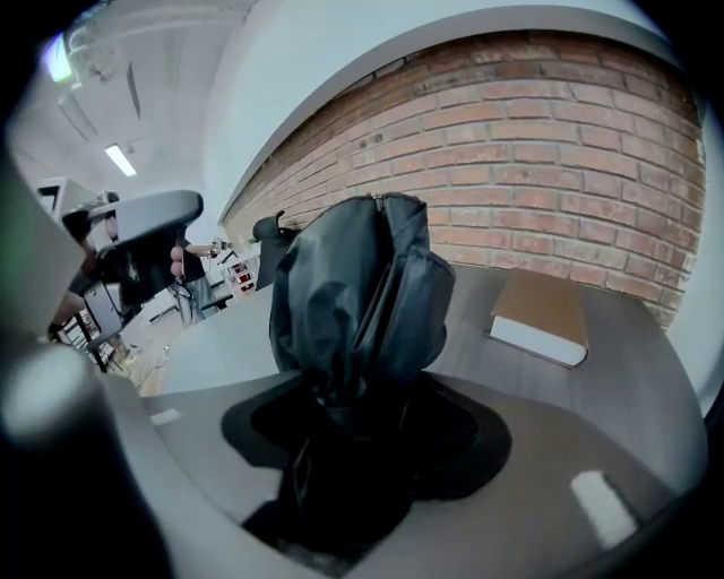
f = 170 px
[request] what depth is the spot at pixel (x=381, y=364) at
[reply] 67 millimeters
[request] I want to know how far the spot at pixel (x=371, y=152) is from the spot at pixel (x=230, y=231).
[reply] 3037 millimeters
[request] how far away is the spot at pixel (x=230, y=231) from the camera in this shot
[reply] 2412 millimeters
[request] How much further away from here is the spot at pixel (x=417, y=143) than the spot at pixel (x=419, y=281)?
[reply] 339 millimeters
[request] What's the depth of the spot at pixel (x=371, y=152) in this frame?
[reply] 506 millimeters
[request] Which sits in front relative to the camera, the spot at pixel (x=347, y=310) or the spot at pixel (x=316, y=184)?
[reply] the spot at pixel (x=347, y=310)
